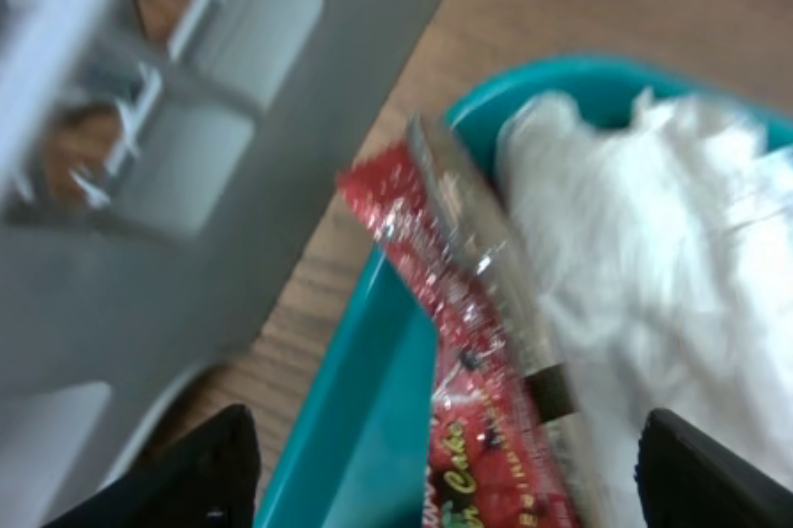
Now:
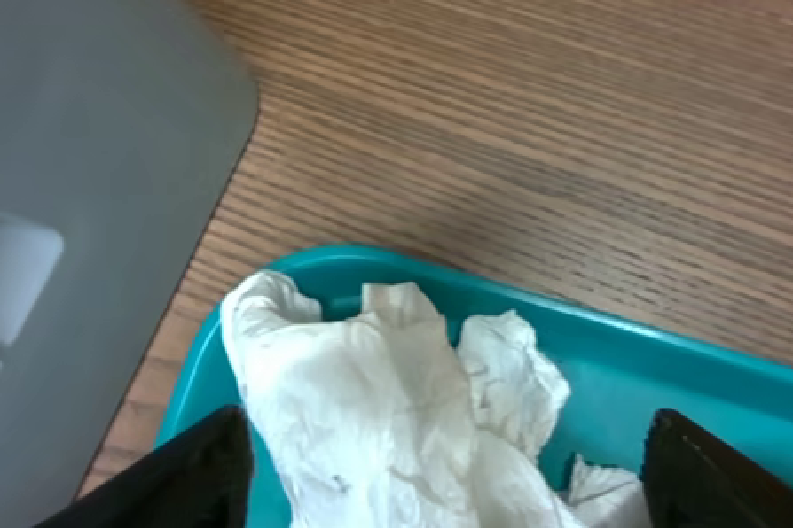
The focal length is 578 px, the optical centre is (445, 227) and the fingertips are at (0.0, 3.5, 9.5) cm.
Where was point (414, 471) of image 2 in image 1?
[714, 306]
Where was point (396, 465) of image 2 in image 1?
[696, 295]
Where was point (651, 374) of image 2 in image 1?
out of view
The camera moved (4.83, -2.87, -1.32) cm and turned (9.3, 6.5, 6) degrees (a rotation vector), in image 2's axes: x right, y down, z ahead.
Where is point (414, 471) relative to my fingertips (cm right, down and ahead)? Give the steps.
Match in image 1: (714, 306)
Lens distortion: small
Without the rotation = (714, 306) rotated by (-9.3, -6.5, -6) degrees = (656, 373)
Disparity in x = 656 - 414 = 242 px
Pixels from centre = 656 - 445 = 211 px
Depth = (focal length · move right - pixels from centre · move ahead) / disparity = (578 · 4.83 - 211 · (-1.32)) / 242 = (2791.74 - (-278.52)) / 242 = 3070.26 / 242 = 12.7 cm
Right of the camera = (x - centre x) · depth / focal length = (414 - 445) · 12.7 / 578 = -0.7 cm
Down from the camera = (y - centre y) · depth / focal length = (471 - 227) · 12.7 / 578 = 5.4 cm
From the fingertips = (right, down, depth) - fingertips = (-0.7, 5.4, 12.7) - (0.0, 3.5, 9.5) = (-0.7, 1.9, 3.2) cm
Between the fingers? no
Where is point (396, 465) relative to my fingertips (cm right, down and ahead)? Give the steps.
Match in image 1: (696, 295)
Lens distortion: small
Without the rotation = (696, 295) rotated by (-9.3, -6.5, -6) degrees = (638, 364)
Disparity in x = 638 - 396 = 242 px
Pixels from centre = 638 - 445 = 193 px
Depth = (focal length · move right - pixels from centre · move ahead) / disparity = (578 · 4.83 - 193 · (-1.32)) / 242 = (2791.74 - (-254.76)) / 242 = 3046.5 / 242 = 12.6 cm
Right of the camera = (x - centre x) · depth / focal length = (396 - 445) · 12.6 / 578 = -1.1 cm
Down from the camera = (y - centre y) · depth / focal length = (465 - 227) · 12.6 / 578 = 5.2 cm
From the fingertips = (right, down, depth) - fingertips = (-1.1, 5.2, 12.6) - (0.0, 3.5, 9.5) = (-1.1, 1.7, 3.1) cm
Between the fingers? no
